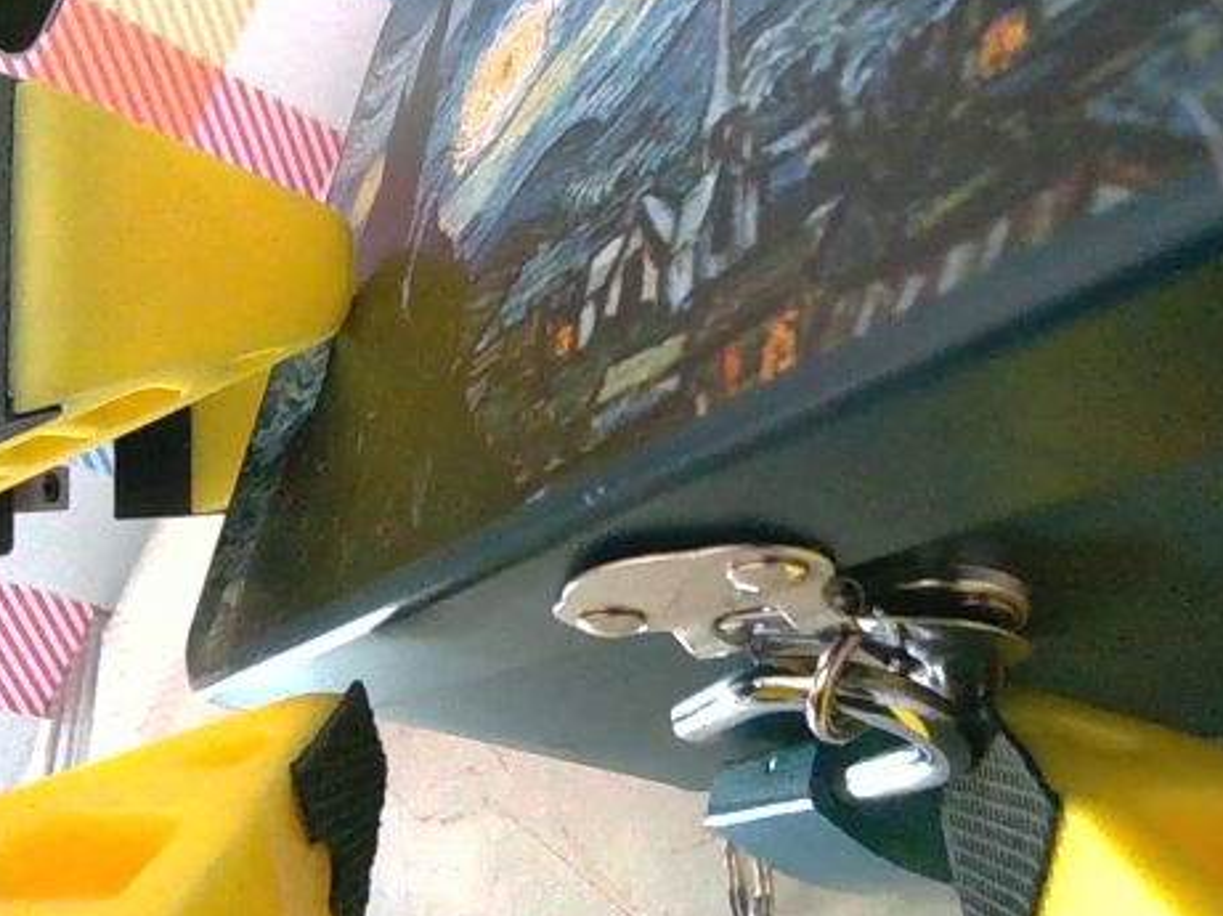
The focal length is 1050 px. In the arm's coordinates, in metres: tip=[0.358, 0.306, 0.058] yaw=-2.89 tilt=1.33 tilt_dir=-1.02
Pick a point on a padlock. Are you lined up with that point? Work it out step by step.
Padlock: at (802, 805)
Going straight down, the gripper lands at: (654, 744)
Error right in the image ≈ 0.000 m
Error up in the image ≈ -0.002 m
Image right, in the arm's axes = (cos(yaw), sin(yaw)) = (cos(-2.89), sin(-2.89)) = (-0.969, -0.249)
Image up, in the arm's axes = (-sin(yaw), cos(yaw)) = (0.249, -0.969)
Move = error right * image right + error up * image up = 0.000 * (-0.969, -0.249) + (-0.002) * (0.249, -0.969) = (0.000, 0.002) m
Goal = tip + move = (0.358, 0.306) + (0.000, 0.002) = (0.358, 0.308) m
Length of the move = sqrt(0.000^2 + 0.002^2) = 0.002 m
Lined up (within 0.02 m)? 0.002 < 0.02, so yes
